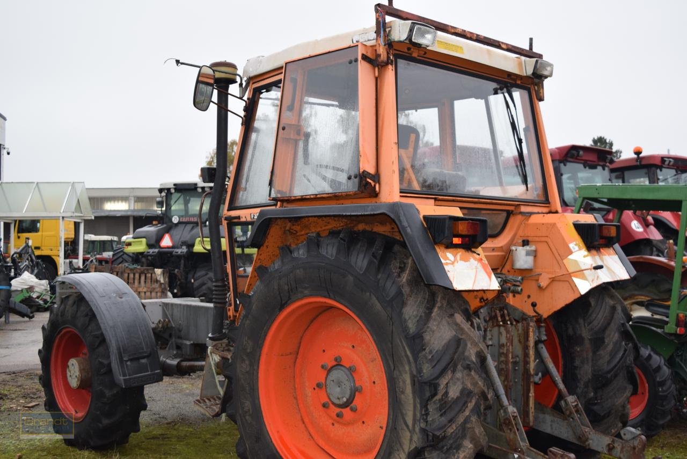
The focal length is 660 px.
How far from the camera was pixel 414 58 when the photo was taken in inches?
137

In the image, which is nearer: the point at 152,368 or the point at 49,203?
the point at 152,368

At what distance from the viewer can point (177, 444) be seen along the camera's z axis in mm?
4883

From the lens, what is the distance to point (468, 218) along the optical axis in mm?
3002

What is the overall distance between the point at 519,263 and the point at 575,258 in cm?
30

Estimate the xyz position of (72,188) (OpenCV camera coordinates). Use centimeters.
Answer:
(-792, -119, 1920)

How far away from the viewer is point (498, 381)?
302 cm

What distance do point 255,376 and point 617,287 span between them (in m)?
4.12

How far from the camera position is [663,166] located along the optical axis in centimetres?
1114

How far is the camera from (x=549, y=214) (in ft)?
12.9

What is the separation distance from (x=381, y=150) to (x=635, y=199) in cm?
374

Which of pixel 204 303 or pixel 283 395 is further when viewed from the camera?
pixel 204 303

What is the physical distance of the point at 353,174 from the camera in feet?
10.9

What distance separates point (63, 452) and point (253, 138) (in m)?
2.60

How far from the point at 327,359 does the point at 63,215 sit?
657 inches

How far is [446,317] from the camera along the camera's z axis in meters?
2.89

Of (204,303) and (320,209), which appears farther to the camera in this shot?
(204,303)

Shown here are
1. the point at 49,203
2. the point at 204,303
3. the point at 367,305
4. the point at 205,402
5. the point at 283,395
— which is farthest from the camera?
the point at 49,203

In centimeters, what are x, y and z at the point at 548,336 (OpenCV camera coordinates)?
(122, 64, 392)

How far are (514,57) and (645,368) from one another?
294 centimetres

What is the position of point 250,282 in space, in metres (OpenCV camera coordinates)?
(-0.56, 0.32, 3.98)

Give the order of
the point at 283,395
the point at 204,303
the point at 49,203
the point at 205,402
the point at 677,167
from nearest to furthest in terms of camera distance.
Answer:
the point at 283,395 < the point at 205,402 < the point at 204,303 < the point at 677,167 < the point at 49,203

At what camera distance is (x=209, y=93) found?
3.96 meters
